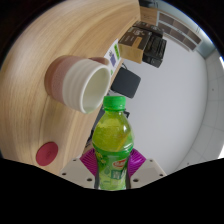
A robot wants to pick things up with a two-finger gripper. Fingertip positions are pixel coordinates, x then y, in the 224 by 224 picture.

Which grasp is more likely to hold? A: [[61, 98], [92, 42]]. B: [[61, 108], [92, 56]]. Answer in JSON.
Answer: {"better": "B", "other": "finger_hits_object"}

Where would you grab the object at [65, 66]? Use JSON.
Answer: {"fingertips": [[71, 110], [94, 57]]}

